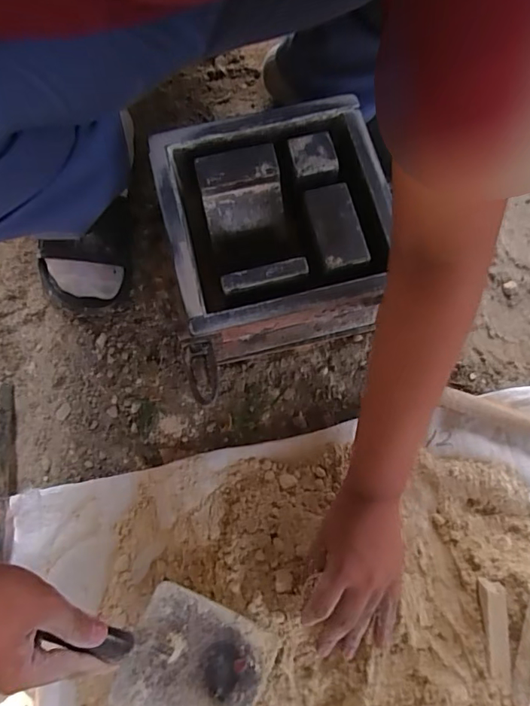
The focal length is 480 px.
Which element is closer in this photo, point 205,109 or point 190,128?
point 190,128

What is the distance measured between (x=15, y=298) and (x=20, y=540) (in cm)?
30.0

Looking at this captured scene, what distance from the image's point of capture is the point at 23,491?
568mm

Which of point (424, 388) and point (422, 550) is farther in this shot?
point (422, 550)

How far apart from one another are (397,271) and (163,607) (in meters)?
0.38

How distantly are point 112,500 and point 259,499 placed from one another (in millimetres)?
171

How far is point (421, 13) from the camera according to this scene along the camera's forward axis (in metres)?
0.32

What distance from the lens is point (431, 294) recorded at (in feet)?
1.21

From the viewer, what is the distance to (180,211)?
0.52 m

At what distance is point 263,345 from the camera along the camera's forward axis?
58.8 centimetres

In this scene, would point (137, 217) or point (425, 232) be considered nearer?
point (425, 232)

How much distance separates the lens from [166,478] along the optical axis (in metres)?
0.55

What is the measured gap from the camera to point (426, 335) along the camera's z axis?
1.261 feet

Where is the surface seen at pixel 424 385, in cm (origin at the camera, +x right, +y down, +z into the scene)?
(13.5, 2.8, 40.5)

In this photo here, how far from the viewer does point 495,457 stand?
0.54 m

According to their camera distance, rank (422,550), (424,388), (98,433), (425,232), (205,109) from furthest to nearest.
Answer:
(205,109)
(98,433)
(422,550)
(424,388)
(425,232)

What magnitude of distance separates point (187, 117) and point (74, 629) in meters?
0.63

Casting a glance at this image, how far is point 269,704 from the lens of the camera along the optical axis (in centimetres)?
48.2

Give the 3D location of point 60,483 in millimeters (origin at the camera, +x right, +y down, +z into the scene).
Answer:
(-244, 156, 573)

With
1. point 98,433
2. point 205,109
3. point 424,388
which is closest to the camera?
point 424,388

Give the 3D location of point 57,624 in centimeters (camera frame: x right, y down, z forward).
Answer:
(-15.2, 19.8, 35.1)

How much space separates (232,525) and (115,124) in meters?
0.48

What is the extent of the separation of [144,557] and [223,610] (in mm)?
112
